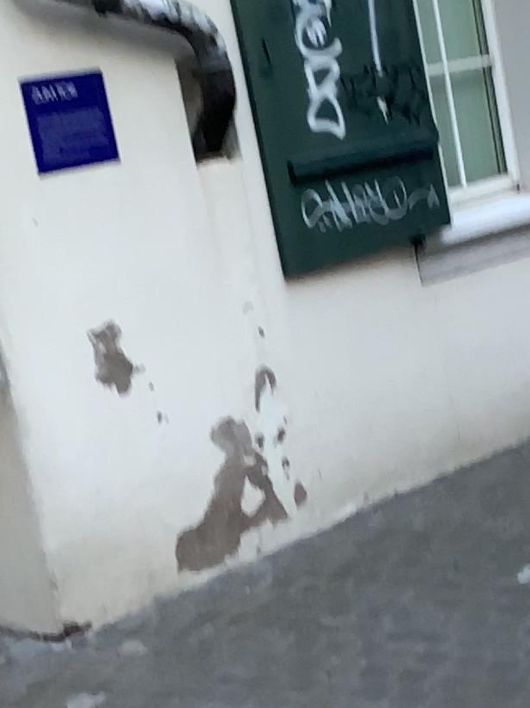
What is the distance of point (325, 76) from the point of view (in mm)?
4604

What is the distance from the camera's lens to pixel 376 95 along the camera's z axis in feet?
15.5

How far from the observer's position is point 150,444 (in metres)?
4.23

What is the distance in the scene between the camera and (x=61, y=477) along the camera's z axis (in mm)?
4034

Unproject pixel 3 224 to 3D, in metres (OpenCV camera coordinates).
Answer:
(-0.74, -0.37, 3.92)

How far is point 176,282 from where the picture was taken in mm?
4285

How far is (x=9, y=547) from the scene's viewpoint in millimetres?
4380

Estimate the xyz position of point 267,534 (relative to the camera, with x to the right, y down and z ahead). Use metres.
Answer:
(0.01, 0.58, 4.53)

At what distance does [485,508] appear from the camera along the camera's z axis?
14.7 ft

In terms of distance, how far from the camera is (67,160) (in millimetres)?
4026

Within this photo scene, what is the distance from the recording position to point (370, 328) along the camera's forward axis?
479 centimetres
